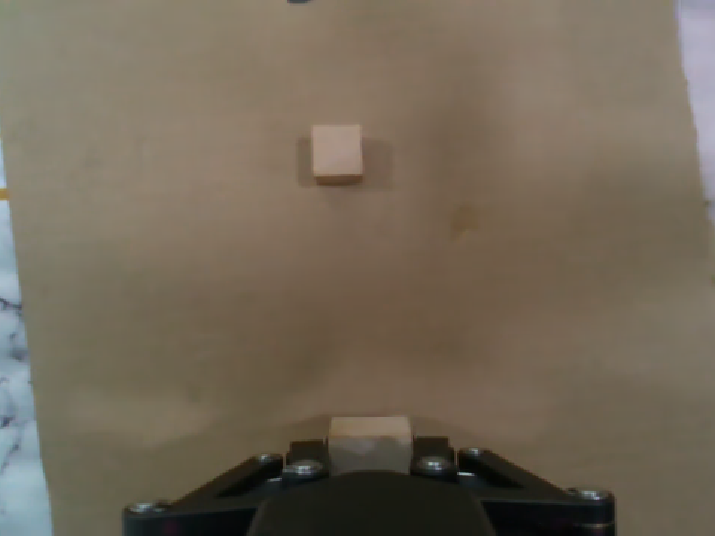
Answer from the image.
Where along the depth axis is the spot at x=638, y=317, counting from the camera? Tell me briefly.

The camera is separated from the spot at x=638, y=317 by 0.277 m.

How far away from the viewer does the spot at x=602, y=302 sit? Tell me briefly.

The spot at x=602, y=302 has a depth from the camera of 0.277 m.

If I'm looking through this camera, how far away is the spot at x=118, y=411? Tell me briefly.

Relative to the camera, the spot at x=118, y=411 sits at a depth of 0.280 m.

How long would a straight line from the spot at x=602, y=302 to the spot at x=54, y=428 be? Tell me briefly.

The spot at x=54, y=428 lies at a distance from the spot at x=602, y=302 of about 0.231 m.

